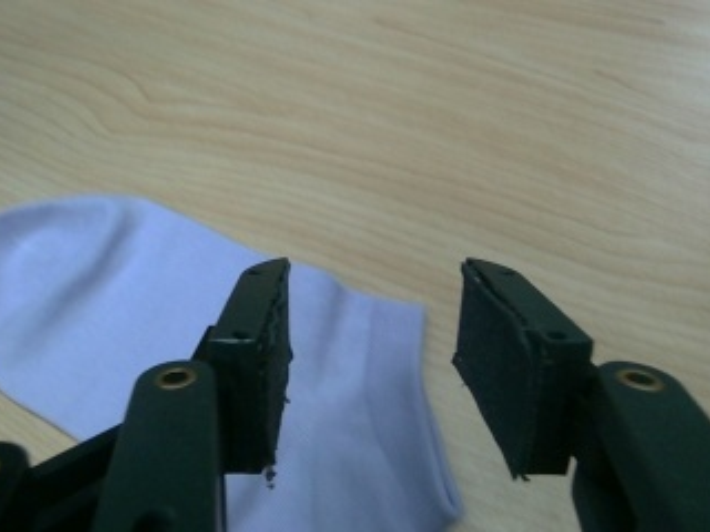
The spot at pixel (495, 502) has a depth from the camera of 5.2 in.
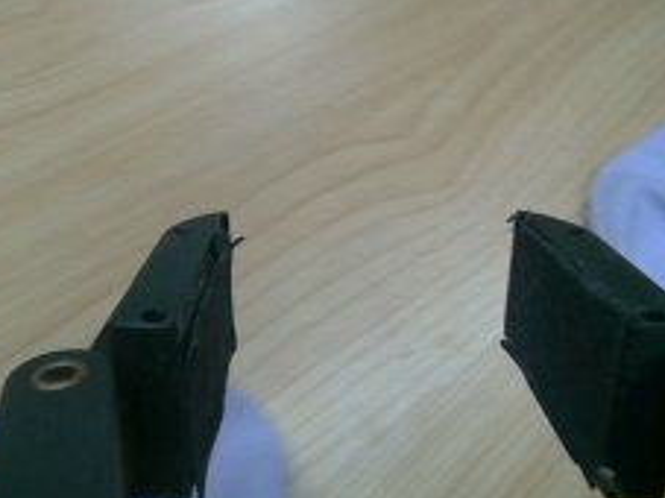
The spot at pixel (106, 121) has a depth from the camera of 8.8 in.
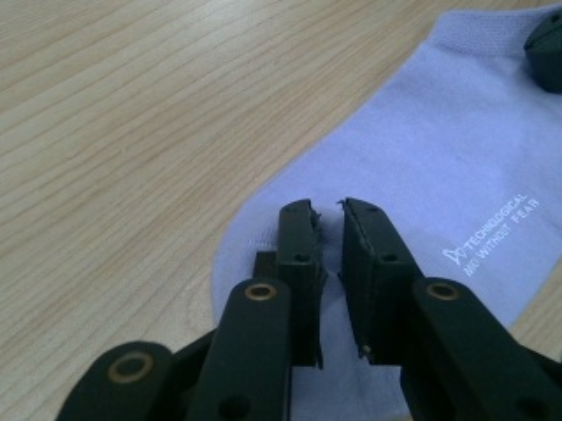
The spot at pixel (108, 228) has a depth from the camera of 5.0 in.
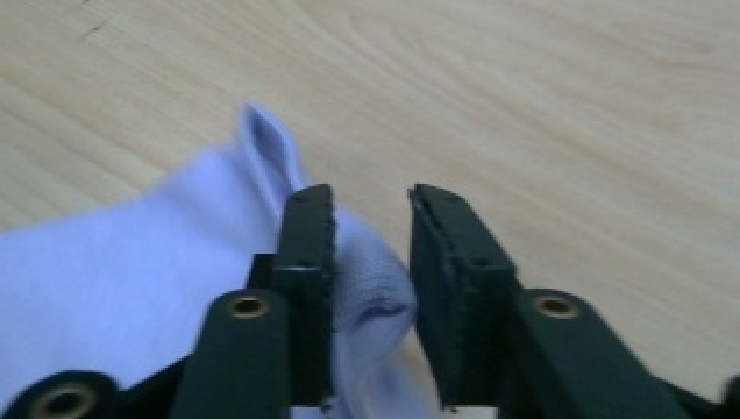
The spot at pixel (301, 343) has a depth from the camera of 2.9 in.
